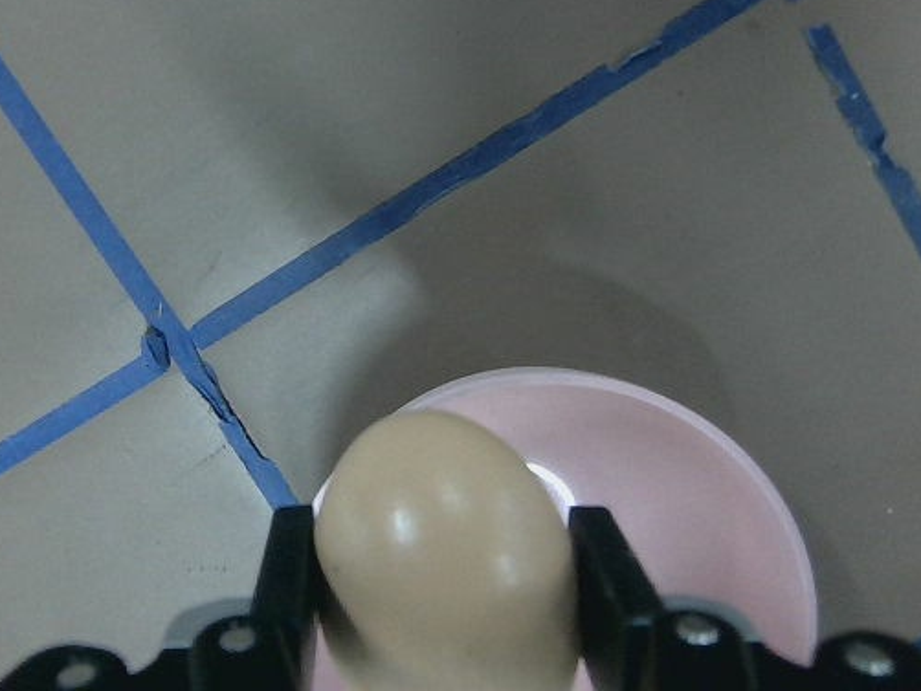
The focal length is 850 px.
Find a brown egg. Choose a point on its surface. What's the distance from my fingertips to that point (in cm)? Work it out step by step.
Where the fingertips would meet: pixel (439, 559), depth ≈ 16.0 cm
Brown egg: pixel (444, 545), depth ≈ 13.9 cm
Ahead = object depth − fingertip depth = 13.9 − 16.0 = -2.1 cm
Right of the fingertips ≈ -0.1 cm
Down from the fingertips ≈ -1.0 cm
Total distance = √(ahead² + right² + down²) = √((-2.1)² + (-0.1)² + (-1.0)²) = 2.3 cm
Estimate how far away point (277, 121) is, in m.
0.290
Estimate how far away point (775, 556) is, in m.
0.241
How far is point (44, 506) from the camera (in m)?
0.310
